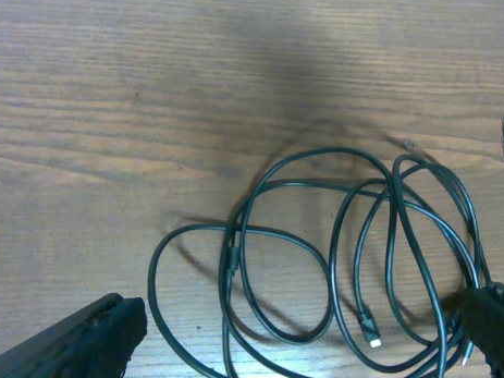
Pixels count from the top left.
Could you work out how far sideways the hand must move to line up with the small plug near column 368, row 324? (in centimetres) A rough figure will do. right by 5 cm
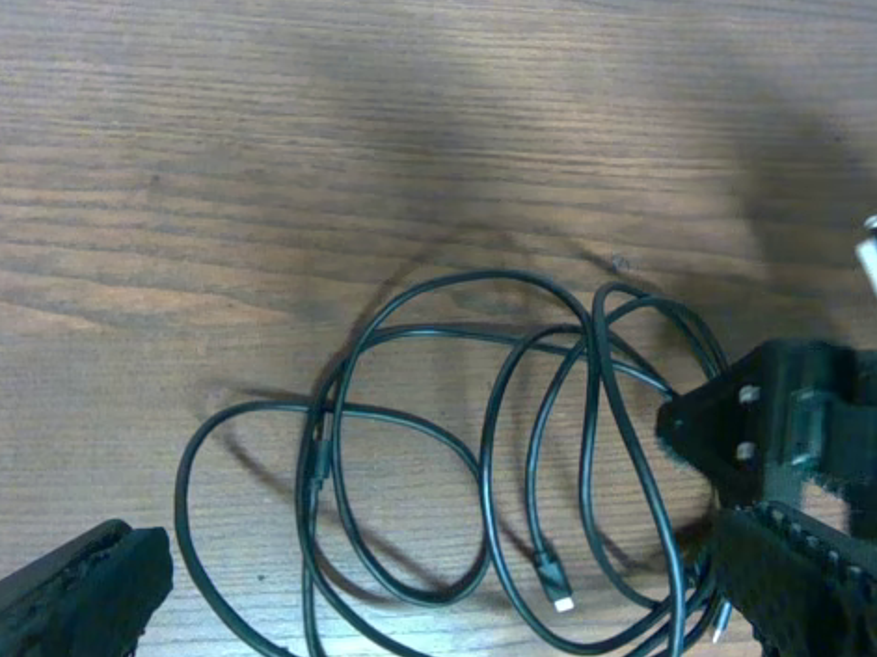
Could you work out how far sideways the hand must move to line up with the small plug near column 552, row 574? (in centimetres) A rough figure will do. right by 5 cm
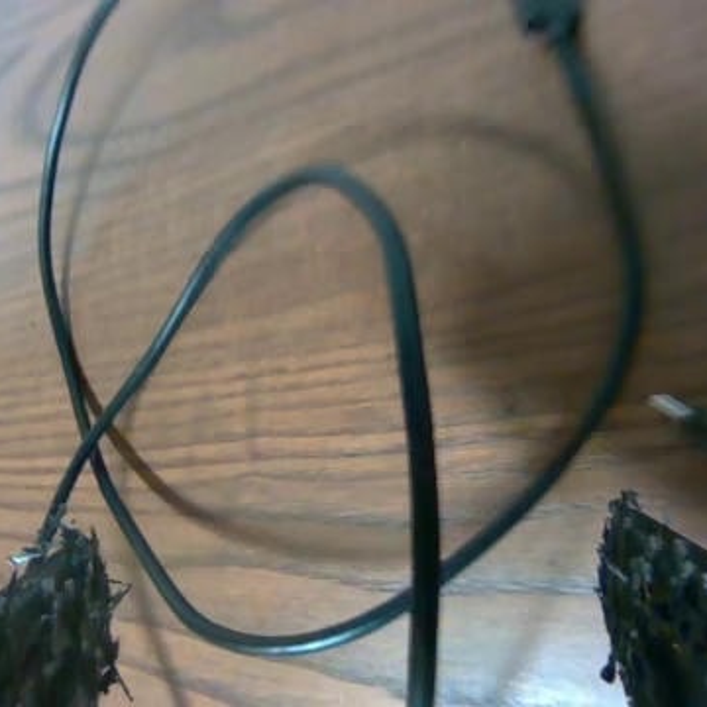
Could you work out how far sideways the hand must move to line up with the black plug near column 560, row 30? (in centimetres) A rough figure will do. right by 6 cm
